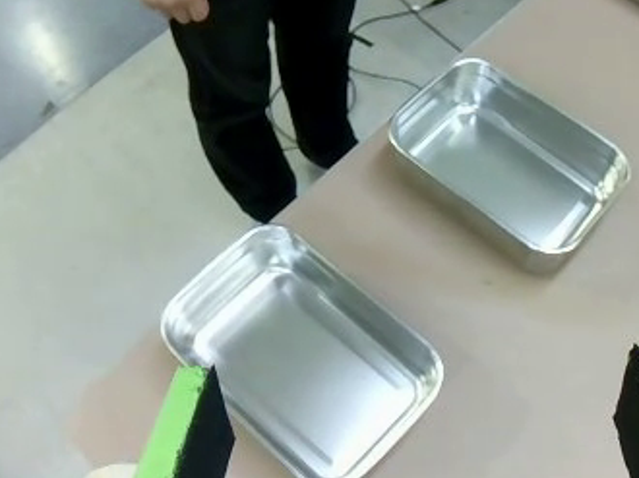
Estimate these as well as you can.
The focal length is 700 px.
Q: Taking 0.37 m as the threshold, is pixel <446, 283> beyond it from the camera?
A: Yes
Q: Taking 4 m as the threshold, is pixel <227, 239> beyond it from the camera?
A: No
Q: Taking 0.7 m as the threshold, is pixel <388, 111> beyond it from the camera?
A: Yes
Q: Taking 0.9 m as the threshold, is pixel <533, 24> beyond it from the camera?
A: No
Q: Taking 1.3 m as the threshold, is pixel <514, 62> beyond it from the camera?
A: No
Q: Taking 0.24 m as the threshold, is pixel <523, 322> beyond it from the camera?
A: Yes
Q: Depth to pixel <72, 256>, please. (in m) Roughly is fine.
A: About 1.62 m
